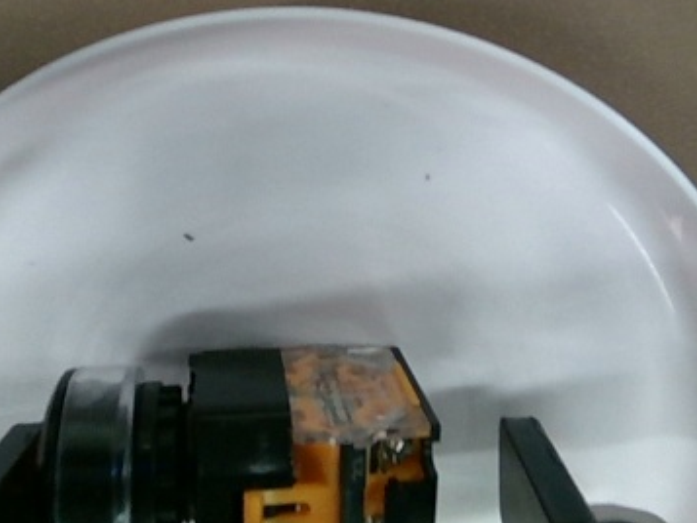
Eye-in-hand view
Euclidean distance to the orange switch near (264, 459) from fingertips (millimetres): 39
